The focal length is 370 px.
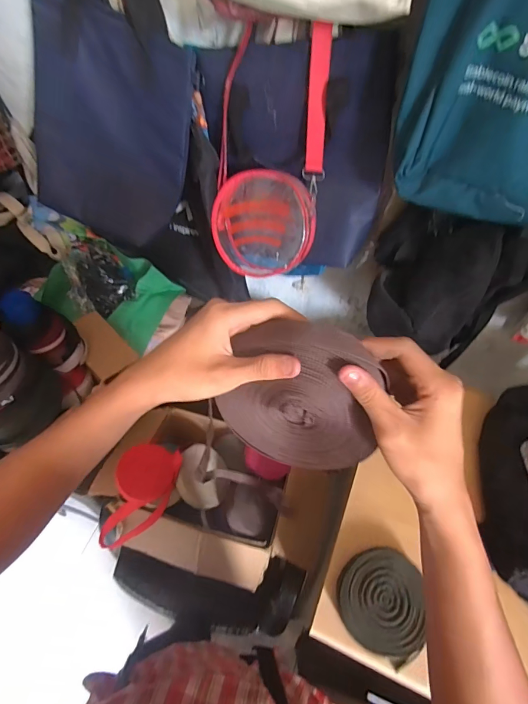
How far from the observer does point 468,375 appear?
44.95 inches

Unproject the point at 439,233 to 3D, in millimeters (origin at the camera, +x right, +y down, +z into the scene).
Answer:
(325, -220, 687)

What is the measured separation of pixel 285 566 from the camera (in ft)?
3.168

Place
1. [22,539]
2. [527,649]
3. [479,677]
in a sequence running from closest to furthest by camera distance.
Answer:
[479,677]
[22,539]
[527,649]

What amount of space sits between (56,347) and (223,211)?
0.490 meters

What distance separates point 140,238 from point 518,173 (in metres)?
0.707

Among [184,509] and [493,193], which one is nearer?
[493,193]

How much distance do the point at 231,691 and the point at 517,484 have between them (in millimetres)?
615

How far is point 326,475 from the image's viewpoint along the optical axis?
0.917 m

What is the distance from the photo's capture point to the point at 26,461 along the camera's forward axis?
28.0cm

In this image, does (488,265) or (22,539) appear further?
(488,265)

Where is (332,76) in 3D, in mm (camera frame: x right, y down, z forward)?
(111, -448, 605)

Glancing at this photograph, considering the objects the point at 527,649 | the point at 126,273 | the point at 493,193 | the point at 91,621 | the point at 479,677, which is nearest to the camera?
the point at 479,677

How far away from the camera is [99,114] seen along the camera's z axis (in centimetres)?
74.1

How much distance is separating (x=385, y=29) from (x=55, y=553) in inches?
60.88

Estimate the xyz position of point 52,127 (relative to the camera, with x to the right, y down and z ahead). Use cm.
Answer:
(-44.4, -47.1, 78.1)

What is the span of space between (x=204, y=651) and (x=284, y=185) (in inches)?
30.25

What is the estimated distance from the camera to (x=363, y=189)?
2.351 ft

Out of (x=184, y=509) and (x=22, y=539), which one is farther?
(x=184, y=509)

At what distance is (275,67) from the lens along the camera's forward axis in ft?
2.072

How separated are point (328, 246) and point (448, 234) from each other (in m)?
0.226

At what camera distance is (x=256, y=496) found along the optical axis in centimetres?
88.2

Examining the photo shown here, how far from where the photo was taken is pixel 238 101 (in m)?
0.667
